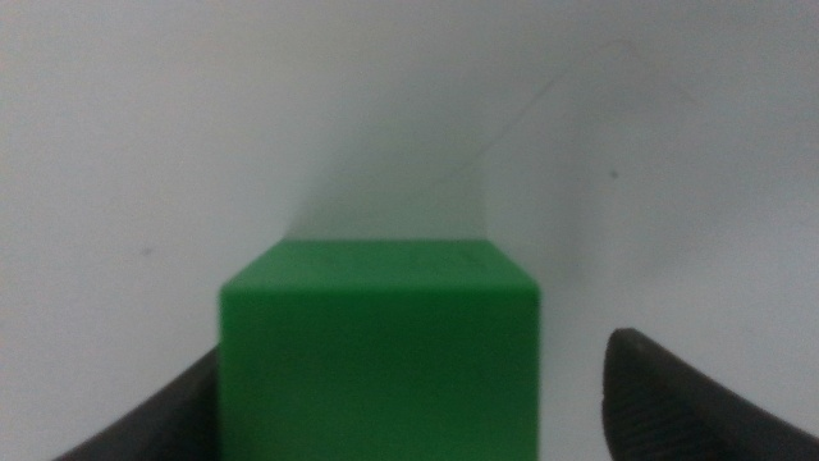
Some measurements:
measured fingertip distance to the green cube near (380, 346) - 2.6 centimeters
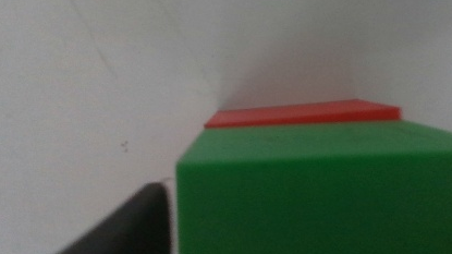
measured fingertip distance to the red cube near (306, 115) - 4.0 centimeters
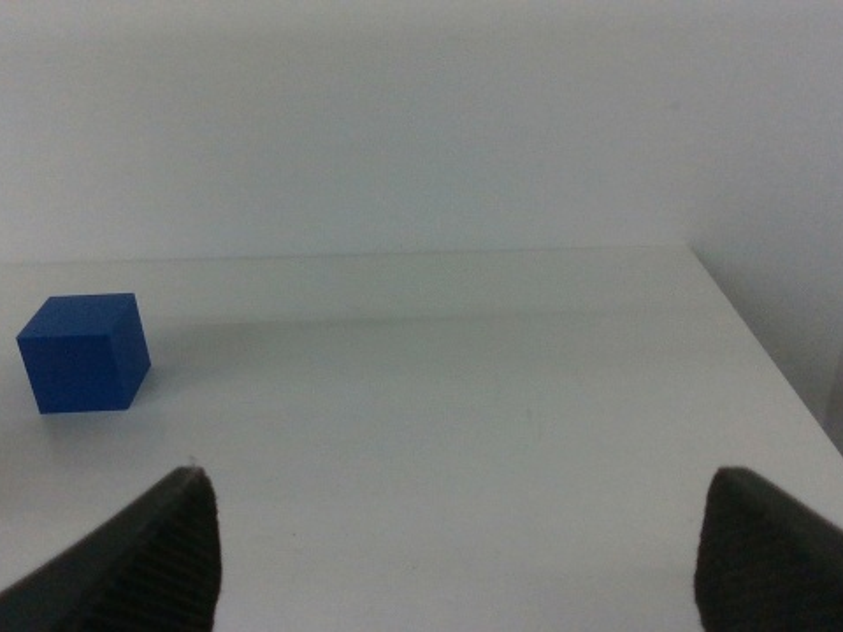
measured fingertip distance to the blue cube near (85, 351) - 36.8 centimeters
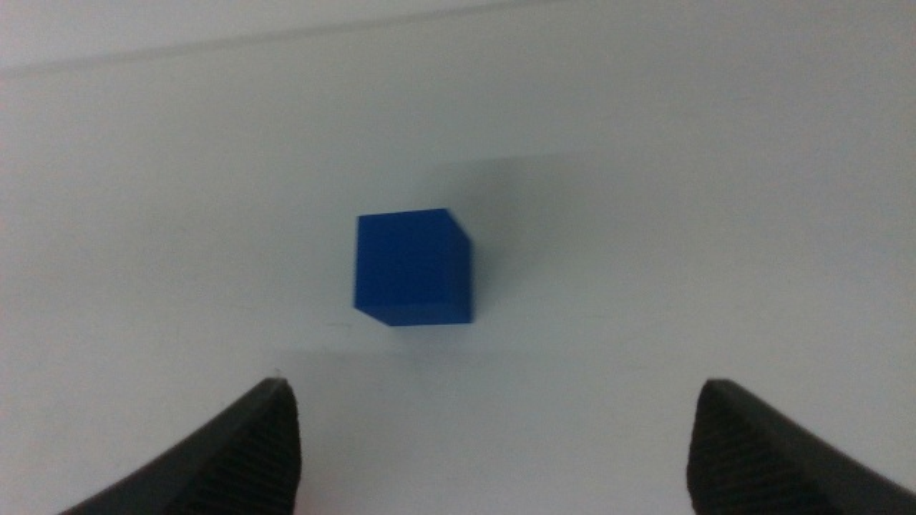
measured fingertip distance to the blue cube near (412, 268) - 20.7 centimeters
